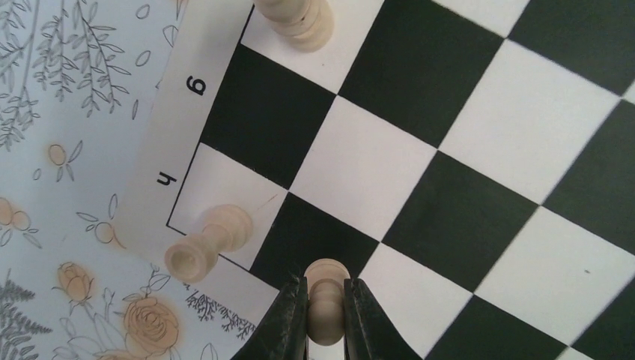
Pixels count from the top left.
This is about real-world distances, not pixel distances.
| d(the spot at pixel [221, 203], the spot at pixel [491, 299]) | 10.3 cm |
| sensor-to-spot at pixel [380, 241] distance | 11.4 cm |
| the spot at pixel [396, 149] z distance from camera | 10.7 cm |
| lens-to-spot at pixel [305, 46] distance | 10.2 cm |
| the spot at pixel [540, 153] z distance from camera | 9.9 cm |
| sensor-to-spot at pixel [491, 299] distance | 11.2 cm |
| the spot at pixel [380, 241] ↔ the spot at pixel [540, 153] distance | 5.8 cm |
| range the spot at pixel [396, 149] to the spot at pixel [269, 276] | 6.8 cm |
